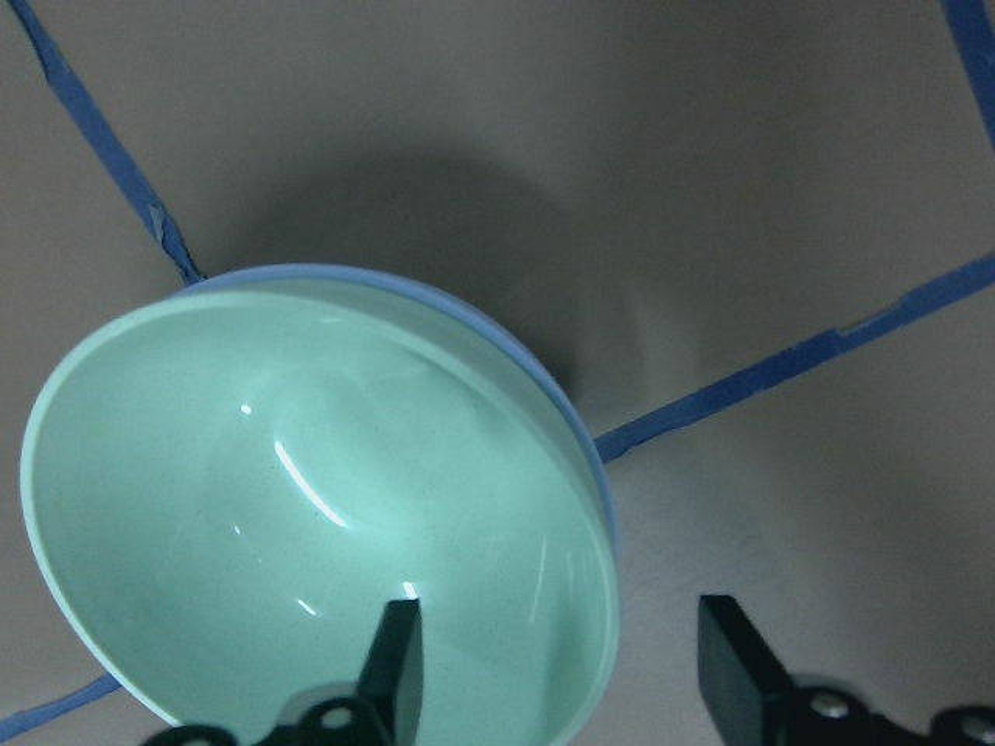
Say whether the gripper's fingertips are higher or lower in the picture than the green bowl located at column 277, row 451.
Lower
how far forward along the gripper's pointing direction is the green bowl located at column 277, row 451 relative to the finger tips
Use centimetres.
8.1 centimetres
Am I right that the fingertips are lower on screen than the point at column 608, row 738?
No
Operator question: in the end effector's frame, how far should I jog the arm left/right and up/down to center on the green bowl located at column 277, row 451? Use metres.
Left: 0.087 metres, up: 0.023 metres
